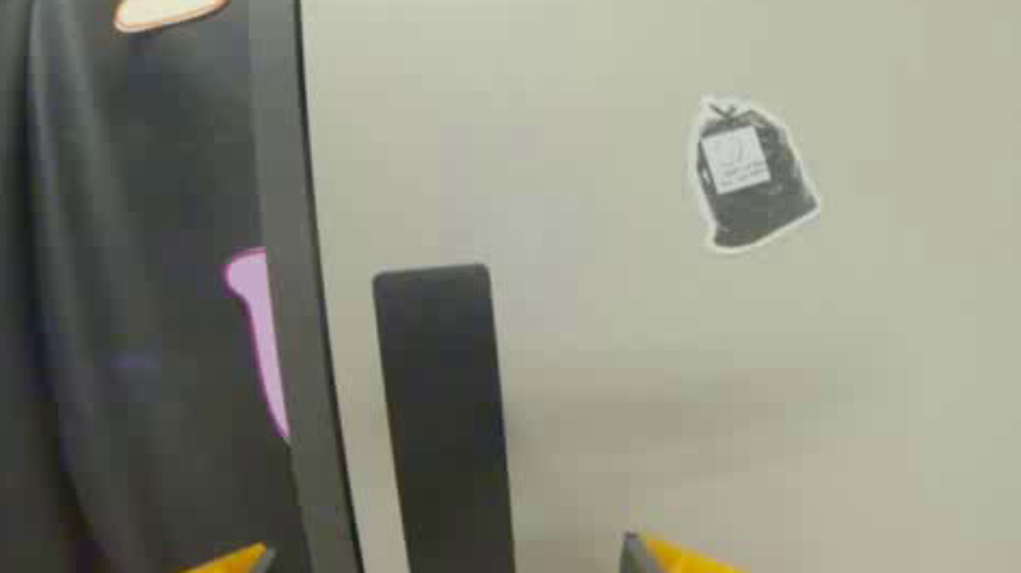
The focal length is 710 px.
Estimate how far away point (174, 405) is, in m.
0.74
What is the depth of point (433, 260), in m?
0.21
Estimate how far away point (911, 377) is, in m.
0.20
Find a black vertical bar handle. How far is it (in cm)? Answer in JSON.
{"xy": [433, 308], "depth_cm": 21.2}
